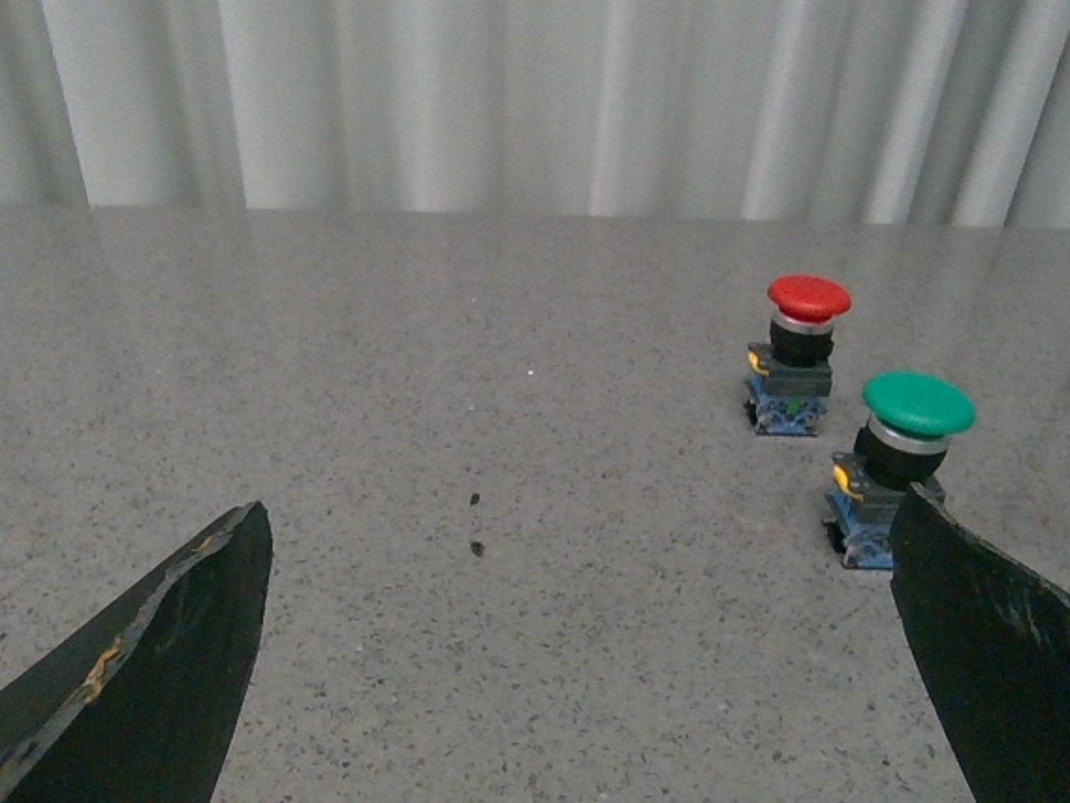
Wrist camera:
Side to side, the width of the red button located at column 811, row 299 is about 0.036 m.
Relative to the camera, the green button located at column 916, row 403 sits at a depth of 0.273 m.
